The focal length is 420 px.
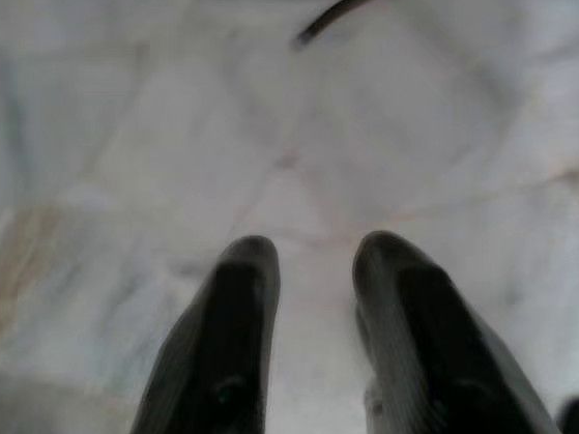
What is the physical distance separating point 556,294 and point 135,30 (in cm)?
92.2

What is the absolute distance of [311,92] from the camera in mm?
824

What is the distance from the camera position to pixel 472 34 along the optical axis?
0.83 meters

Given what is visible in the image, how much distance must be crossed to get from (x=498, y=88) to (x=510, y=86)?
0.86 inches

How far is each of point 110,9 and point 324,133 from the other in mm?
530

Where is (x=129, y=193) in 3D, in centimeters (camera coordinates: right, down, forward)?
(-31.7, -4.7, 83.4)

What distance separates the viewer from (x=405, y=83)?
823mm

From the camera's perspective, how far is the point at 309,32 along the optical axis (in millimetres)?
800

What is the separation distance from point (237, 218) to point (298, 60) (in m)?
0.33

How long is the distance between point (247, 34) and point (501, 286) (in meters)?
0.66

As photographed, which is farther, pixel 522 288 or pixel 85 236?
pixel 85 236

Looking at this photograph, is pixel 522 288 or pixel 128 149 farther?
pixel 128 149

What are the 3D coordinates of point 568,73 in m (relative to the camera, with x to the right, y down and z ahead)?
(0.533, -0.276, 0.806)

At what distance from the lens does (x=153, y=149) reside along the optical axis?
83.8 centimetres

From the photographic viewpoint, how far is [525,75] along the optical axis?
2.663 feet

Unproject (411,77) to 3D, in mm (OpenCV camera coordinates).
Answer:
(239, -273, 825)

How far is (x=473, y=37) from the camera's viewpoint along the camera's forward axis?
0.83m

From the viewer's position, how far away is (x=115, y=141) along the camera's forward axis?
2.785 feet

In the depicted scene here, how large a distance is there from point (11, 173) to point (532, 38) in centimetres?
108.7

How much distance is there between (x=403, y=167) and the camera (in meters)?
0.79
